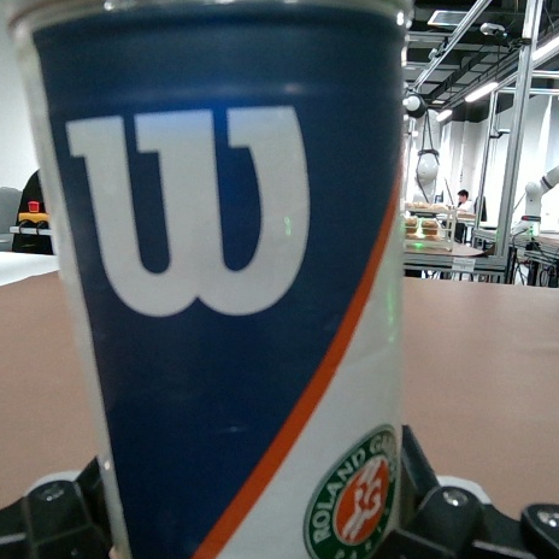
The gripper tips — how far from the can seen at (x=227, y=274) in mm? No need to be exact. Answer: 110
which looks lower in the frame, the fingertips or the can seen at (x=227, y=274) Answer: the fingertips
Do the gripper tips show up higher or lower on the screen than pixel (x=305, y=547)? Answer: higher
